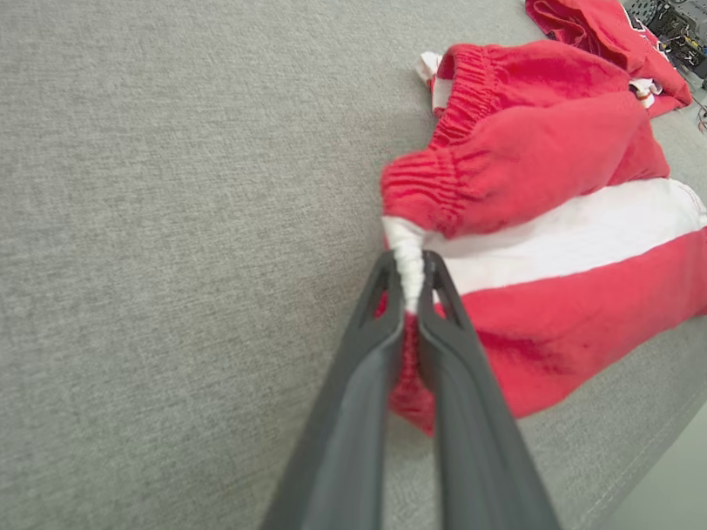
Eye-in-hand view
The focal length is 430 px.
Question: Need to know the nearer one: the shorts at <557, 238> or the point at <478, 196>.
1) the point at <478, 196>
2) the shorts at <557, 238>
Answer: 1

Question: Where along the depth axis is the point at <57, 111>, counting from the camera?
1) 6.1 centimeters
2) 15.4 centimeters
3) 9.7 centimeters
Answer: 2

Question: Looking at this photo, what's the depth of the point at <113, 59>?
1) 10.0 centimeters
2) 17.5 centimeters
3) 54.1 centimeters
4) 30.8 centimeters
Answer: 2

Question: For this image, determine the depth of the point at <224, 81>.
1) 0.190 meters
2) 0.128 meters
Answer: 1

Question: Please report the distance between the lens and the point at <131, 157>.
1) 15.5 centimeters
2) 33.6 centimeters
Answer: 1

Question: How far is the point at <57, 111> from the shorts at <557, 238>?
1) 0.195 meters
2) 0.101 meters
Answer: 1

